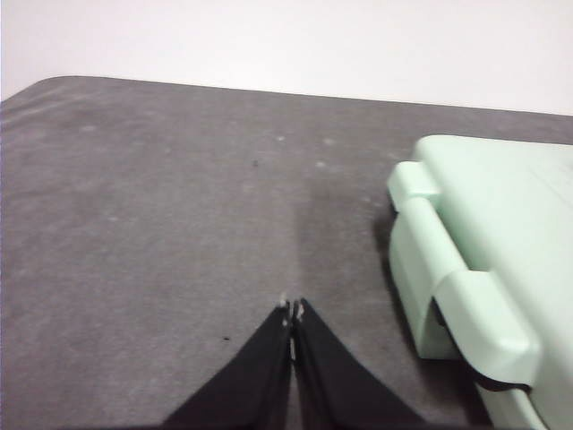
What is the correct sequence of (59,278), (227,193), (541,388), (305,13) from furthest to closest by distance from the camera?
(305,13)
(227,193)
(59,278)
(541,388)

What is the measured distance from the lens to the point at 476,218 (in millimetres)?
238

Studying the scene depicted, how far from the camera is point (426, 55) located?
2.121ft

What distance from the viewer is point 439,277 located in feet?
0.713

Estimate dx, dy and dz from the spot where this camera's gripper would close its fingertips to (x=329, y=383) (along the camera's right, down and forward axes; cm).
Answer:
(0.6, 0.2, -4.7)

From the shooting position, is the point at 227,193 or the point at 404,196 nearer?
the point at 404,196

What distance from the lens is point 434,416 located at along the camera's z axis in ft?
0.729

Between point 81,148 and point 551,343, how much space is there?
45.9cm

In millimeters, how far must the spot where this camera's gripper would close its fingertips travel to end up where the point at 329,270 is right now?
195

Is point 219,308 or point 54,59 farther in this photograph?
point 54,59

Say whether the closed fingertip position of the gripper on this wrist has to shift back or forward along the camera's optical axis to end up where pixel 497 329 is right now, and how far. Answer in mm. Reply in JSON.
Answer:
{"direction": "forward", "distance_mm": 54}

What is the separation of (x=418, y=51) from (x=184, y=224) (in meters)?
0.492

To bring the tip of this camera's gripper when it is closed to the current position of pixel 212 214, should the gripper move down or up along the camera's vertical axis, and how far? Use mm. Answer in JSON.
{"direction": "up", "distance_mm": 30}

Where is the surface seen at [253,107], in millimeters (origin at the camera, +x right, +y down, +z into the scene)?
(-60, -162, 614)

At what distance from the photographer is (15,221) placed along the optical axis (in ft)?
1.090

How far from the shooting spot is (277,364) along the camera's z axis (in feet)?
0.290

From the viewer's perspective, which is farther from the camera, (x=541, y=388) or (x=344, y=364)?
(x=541, y=388)

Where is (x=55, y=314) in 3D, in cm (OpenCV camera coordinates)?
(-15.0, 6.3, 25.8)

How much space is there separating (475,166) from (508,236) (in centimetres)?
8.8

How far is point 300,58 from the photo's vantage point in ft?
2.128

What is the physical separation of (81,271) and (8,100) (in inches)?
15.64

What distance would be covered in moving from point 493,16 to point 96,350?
26.69 inches

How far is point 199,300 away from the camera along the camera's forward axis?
10.93 inches

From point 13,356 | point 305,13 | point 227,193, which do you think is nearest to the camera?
point 13,356

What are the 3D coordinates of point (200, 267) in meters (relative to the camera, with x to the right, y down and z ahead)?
(-0.069, 0.039, 0.306)

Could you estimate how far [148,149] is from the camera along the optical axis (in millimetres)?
462

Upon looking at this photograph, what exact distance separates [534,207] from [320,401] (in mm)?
225
